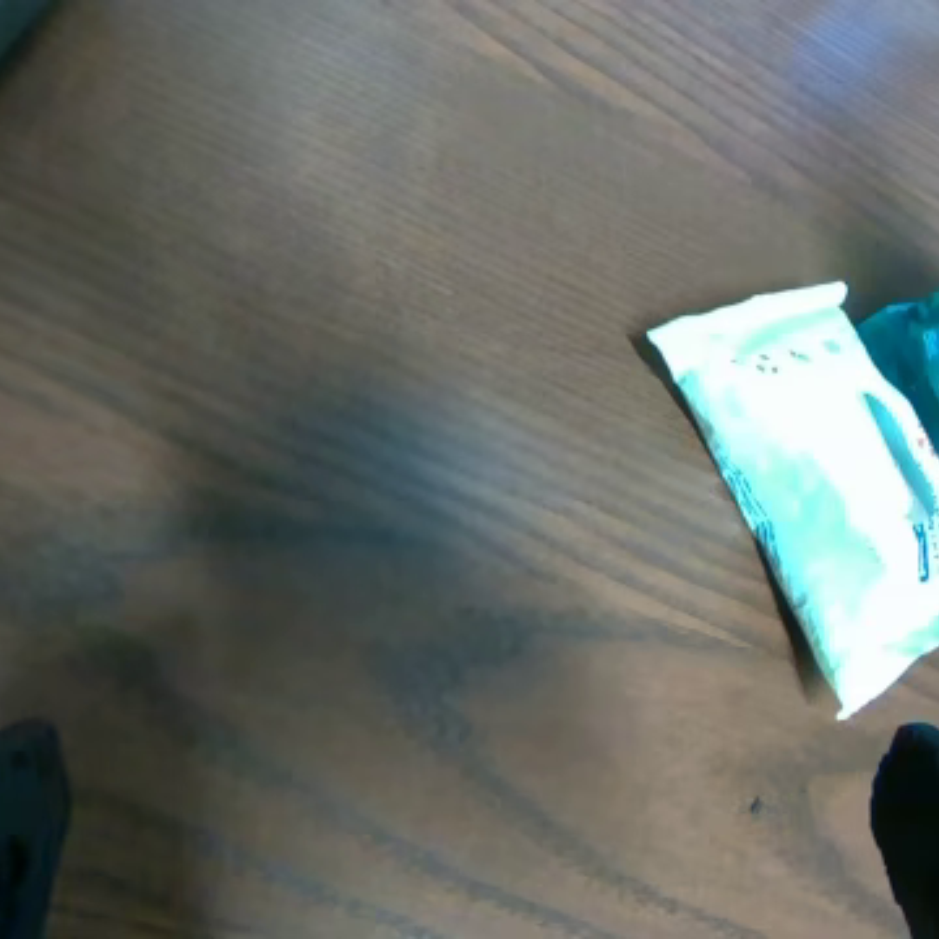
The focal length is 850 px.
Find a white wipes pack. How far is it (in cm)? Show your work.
Position in the image: (809, 426)
Edge pixels: (746, 303), (924, 654)
Size in the image = √((924 − 746)² + (654 − 303)²) = 394 px
Actual size ≈ 11.5 cm
Depth = focal length × actual size ÷ size in the image = 850 × 11.5 ÷ 394 = 24.8 cm
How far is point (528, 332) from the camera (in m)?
0.252
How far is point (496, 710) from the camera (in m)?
0.210
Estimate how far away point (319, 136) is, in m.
0.247
